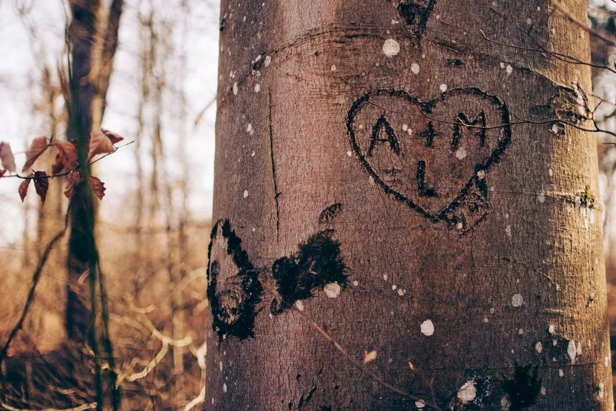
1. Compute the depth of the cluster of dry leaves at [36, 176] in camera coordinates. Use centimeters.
Approximately 102.1 centimeters.
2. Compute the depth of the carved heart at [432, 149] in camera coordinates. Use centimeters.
Approximately 78.8 centimeters.
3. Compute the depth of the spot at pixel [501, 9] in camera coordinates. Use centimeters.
Approximately 83.7 centimeters.
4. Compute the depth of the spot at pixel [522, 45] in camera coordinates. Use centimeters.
Approximately 83.3 centimeters.
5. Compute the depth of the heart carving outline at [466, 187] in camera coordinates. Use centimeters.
Approximately 78.3 centimeters.
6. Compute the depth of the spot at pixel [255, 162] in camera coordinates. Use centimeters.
Approximately 84.8 centimeters.
